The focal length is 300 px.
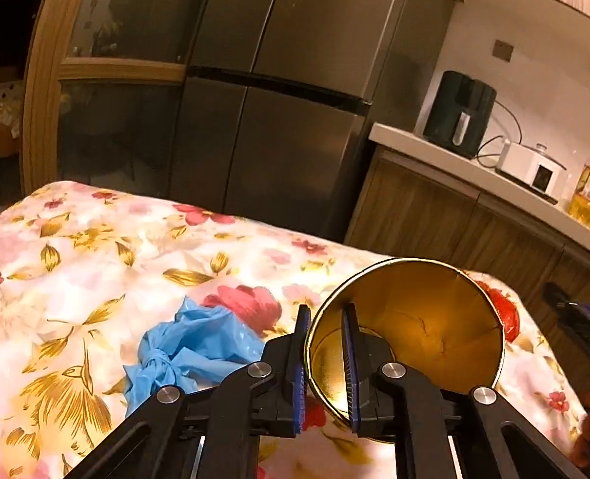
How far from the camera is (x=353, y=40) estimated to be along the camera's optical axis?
59.4 cm

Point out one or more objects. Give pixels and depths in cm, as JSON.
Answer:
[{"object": "red can", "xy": [427, 320], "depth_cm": 11.9}, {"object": "blue bag", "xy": [193, 350], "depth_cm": 16.7}]

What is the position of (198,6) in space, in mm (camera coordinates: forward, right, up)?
(869, -420, 926)

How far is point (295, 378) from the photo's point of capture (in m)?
0.075

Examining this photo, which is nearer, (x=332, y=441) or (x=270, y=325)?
(x=332, y=441)

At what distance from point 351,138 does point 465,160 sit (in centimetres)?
29.7

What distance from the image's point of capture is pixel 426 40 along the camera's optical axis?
80.1 cm

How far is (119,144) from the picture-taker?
3.114ft

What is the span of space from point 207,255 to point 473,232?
695 mm

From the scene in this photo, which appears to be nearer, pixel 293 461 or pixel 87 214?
pixel 293 461

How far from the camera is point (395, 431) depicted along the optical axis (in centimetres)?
6.0

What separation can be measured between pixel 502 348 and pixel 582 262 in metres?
0.825

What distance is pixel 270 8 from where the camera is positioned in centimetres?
67.8

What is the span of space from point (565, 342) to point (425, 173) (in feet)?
2.299

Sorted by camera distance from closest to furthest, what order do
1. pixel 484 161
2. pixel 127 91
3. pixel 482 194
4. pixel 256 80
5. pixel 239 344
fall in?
pixel 239 344
pixel 482 194
pixel 256 80
pixel 127 91
pixel 484 161

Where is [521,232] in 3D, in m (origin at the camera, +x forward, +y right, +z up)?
(0.614, 0.592, 0.019)

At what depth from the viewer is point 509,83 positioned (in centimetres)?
88.7

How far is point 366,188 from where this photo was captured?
83.3 centimetres
